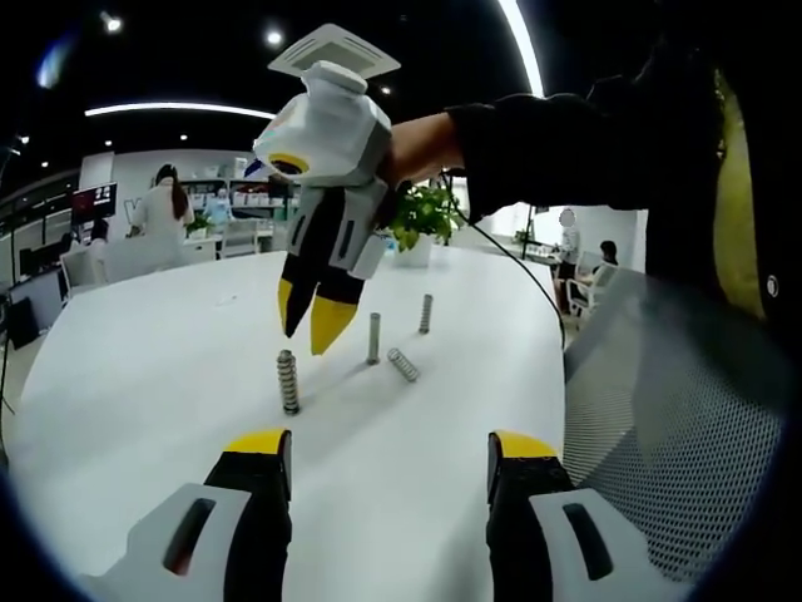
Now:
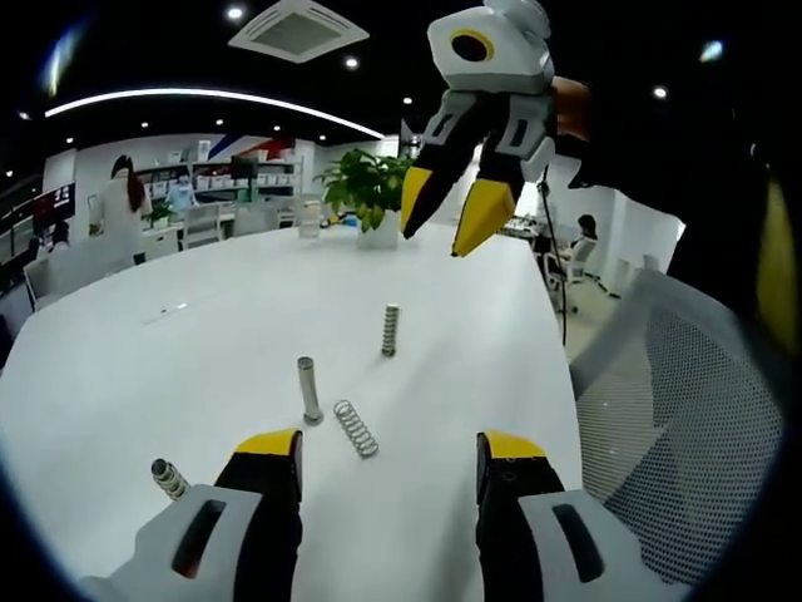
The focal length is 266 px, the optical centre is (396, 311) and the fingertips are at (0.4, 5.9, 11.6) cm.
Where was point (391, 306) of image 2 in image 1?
[427, 294]
